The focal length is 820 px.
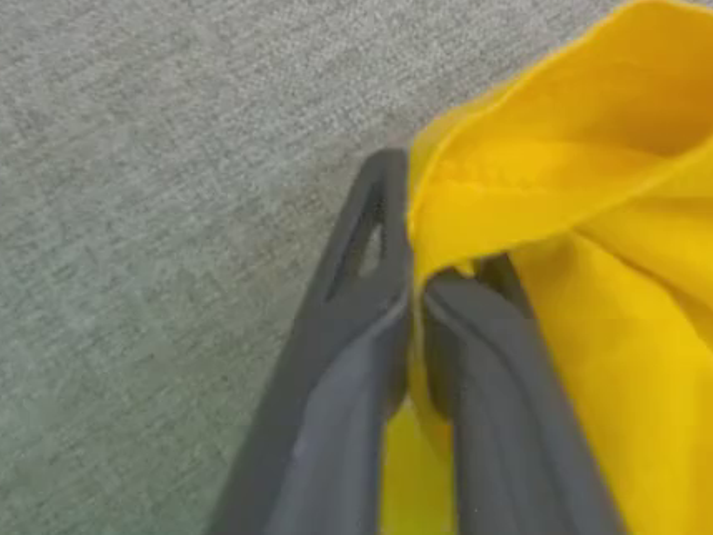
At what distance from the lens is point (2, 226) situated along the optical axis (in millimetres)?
113

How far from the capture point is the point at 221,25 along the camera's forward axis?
120mm

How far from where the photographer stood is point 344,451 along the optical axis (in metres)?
0.07

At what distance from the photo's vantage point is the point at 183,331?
0.12 metres

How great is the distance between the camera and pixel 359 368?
74 millimetres

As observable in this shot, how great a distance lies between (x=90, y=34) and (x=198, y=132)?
2.2 cm

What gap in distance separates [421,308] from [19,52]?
0.242 ft

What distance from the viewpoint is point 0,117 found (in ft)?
0.38

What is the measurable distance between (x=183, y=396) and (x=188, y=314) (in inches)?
0.42

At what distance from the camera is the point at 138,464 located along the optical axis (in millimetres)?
114

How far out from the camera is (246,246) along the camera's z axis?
4.63 inches

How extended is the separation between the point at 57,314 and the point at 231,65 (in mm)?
43

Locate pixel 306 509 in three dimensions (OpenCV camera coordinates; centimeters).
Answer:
(-0.4, 1.8, 6.5)

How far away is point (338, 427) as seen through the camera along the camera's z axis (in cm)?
7.0

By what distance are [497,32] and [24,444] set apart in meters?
0.09

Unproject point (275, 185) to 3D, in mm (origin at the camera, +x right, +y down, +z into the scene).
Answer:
(-12, -12, 119)

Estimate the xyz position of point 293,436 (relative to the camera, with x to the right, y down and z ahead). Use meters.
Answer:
(-0.005, 0.013, 0.068)

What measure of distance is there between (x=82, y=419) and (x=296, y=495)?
0.06m
